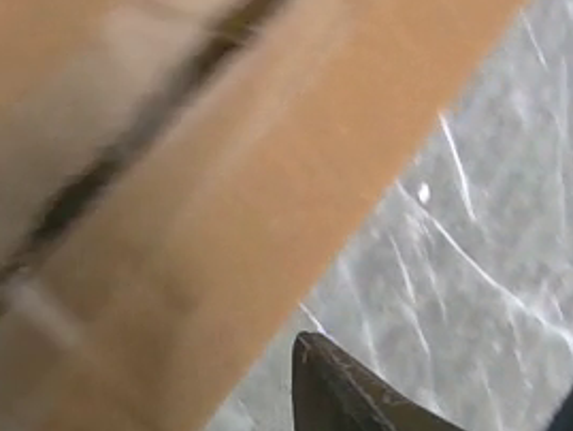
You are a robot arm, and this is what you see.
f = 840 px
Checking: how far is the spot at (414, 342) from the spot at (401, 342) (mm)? About 7 mm apart.
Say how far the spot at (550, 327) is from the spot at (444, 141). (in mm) Somewhere around 113 mm.
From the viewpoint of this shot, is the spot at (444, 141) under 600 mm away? Yes.
